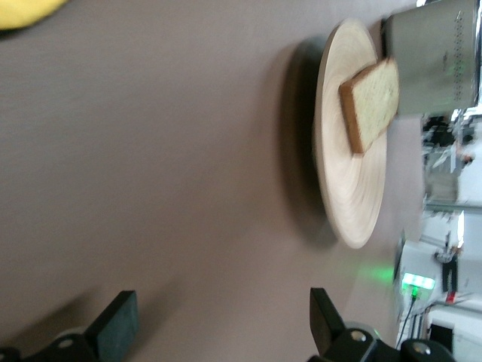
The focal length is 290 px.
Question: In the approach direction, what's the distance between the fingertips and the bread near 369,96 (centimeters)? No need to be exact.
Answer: 26

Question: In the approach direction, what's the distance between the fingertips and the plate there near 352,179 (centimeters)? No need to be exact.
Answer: 26

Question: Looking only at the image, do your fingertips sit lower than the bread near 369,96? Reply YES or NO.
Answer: YES

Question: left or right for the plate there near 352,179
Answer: right

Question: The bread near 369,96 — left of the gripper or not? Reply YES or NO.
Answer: NO

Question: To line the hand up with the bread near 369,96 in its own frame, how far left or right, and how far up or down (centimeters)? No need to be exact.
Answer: right 19, then up 16

